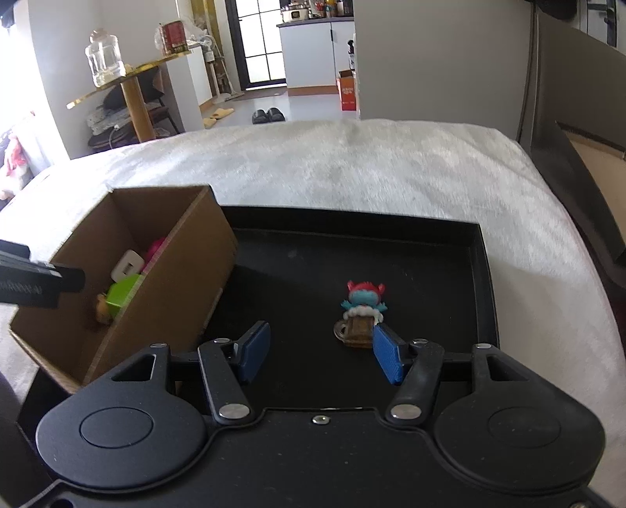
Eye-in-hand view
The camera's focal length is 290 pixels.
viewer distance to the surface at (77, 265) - 22.0 centimeters
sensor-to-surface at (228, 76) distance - 261.6 centimeters
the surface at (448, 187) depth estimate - 36.8 centimeters
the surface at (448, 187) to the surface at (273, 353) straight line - 31.2 centimeters
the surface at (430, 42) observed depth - 102.5 centimeters
